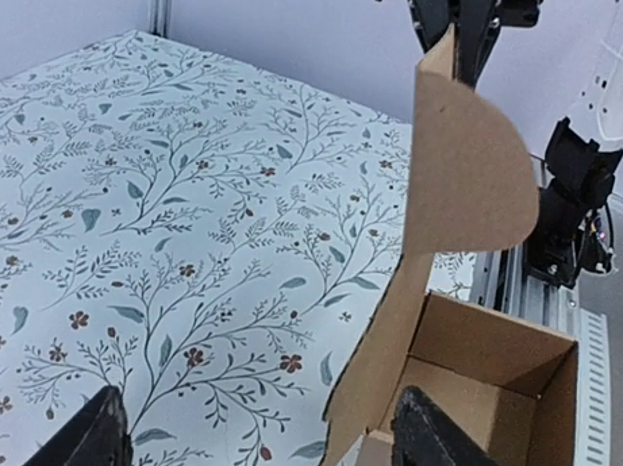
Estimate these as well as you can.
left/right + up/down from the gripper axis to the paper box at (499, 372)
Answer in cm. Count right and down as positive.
15.7, 13.9
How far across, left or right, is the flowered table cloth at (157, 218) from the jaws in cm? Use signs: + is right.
-10.2
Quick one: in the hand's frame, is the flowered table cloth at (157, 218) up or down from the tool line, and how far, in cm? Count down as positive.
13.7
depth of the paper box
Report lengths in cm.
25.7
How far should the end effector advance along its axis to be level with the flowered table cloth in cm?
32.4
